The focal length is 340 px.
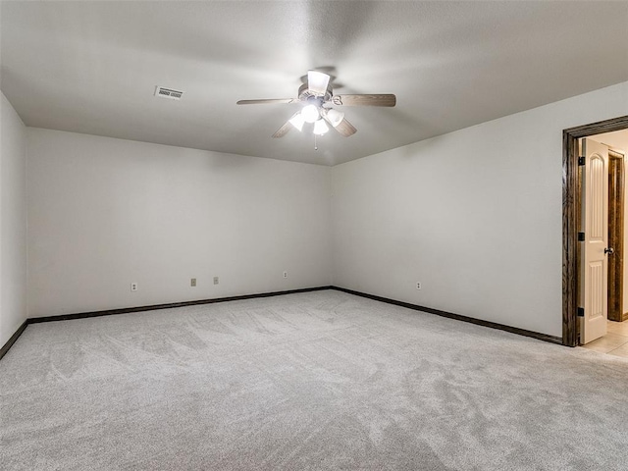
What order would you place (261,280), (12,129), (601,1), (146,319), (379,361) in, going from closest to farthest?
(601,1)
(379,361)
(12,129)
(146,319)
(261,280)

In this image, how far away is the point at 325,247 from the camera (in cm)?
675

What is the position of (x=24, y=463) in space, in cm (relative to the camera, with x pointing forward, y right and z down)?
(168, -144, 114)

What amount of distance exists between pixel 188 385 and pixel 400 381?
1.61 meters

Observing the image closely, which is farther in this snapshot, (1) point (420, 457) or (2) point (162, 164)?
(2) point (162, 164)

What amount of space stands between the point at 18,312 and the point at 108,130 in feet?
7.88

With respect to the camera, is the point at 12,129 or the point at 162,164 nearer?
the point at 12,129

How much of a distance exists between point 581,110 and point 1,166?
5628mm

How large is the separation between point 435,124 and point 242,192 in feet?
10.7

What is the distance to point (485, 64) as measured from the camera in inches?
106

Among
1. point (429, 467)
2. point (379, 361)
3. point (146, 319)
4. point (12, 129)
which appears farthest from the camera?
point (146, 319)

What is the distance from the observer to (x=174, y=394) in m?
2.40

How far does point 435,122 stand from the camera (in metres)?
4.10

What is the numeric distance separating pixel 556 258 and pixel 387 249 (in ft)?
8.04

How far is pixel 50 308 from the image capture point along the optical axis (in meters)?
4.39

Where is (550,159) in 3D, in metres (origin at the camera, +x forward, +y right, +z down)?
(3.52, 2.47, -0.79)

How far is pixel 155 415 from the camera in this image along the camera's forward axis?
6.98ft

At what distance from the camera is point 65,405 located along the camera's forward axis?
2.24m

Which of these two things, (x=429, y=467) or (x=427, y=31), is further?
(x=427, y=31)

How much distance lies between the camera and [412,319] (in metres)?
4.40

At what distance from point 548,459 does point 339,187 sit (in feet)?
17.6

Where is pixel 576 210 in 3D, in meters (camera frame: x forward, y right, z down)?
(3.38, 2.62, -0.25)

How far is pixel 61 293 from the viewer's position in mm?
4465
